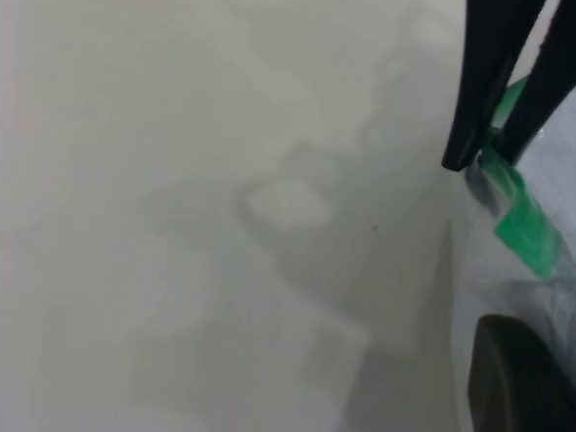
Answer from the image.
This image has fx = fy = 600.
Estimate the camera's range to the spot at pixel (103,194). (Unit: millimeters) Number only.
318
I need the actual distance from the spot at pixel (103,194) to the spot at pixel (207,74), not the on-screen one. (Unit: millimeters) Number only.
106
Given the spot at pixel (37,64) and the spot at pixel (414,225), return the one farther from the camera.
spot at pixel (37,64)
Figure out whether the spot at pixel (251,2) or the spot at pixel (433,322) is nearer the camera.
spot at pixel (433,322)
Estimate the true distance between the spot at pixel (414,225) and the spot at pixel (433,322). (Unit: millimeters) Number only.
56
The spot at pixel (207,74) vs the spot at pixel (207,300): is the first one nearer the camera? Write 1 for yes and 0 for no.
0
